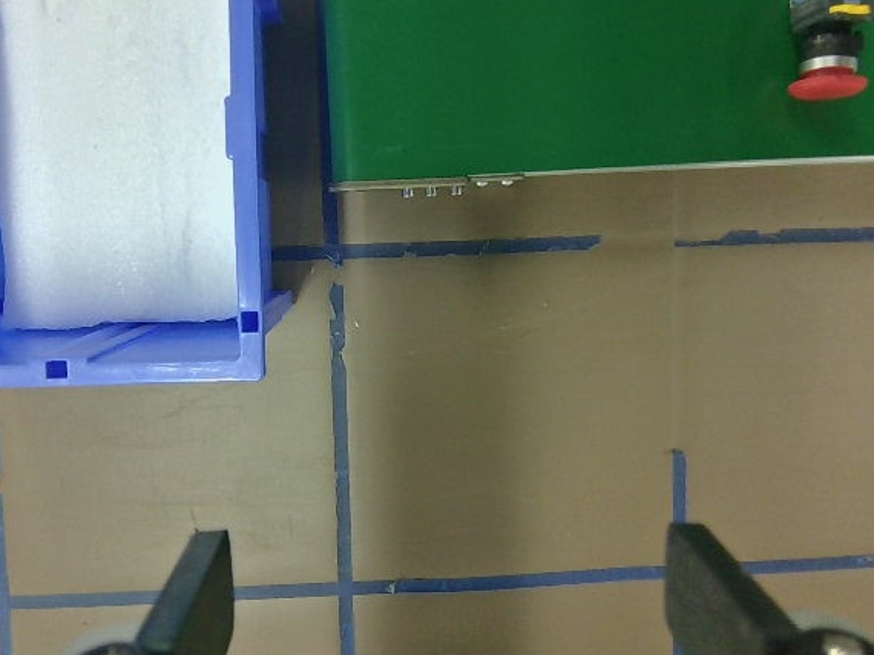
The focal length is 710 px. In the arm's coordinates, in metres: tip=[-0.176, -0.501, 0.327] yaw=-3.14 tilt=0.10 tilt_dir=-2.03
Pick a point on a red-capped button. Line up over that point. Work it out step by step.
Red-capped button: at (831, 83)
Spot straight below the gripper: (389, 361)
Gap right in the image ≈ 0.246 m
Gap up in the image ≈ 0.162 m
Image right, in the arm's axes = (cos(yaw), sin(yaw)) = (cos(-3.14), sin(-3.14)) = (-1.000, -0.002)
Image up, in the arm's axes = (-sin(yaw), cos(yaw)) = (0.002, -1.000)
Move = gap right × image right + gap up × image up = 0.246 × (-1.000, -0.002) + 0.162 × (0.002, -1.000) = (-0.246, -0.162) m
New position = tip + move = (-0.176, -0.501) + (-0.246, -0.162) = (-0.422, -0.663) m
Length of the move = √((-0.246)² + (-0.162)²) = 0.295 m
Already lined up (within 0.02 m)? 0.295 ≥ 0.02, so no
